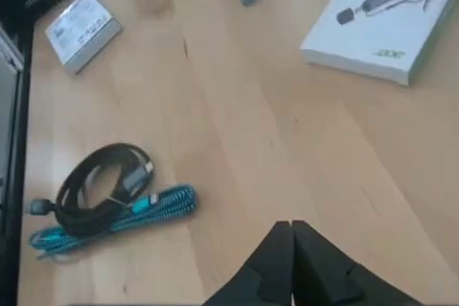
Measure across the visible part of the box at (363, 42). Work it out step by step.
Actual size ≈ 8.9 cm
Edge pixels: (303, 42), (431, 42)
Size in the image = 431 - 303 = 128 px
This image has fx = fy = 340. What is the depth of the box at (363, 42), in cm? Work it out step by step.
Distance = focal length * actual size / size in the image = 340 * 8.9 / 128 = 23.6 cm
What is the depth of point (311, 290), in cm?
7.9
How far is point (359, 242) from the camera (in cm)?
19.6
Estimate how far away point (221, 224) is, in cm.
24.1
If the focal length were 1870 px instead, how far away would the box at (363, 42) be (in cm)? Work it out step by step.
Distance = focal length * actual size / size in the image = 1870 * 8.9 / 128 = 130.0 cm
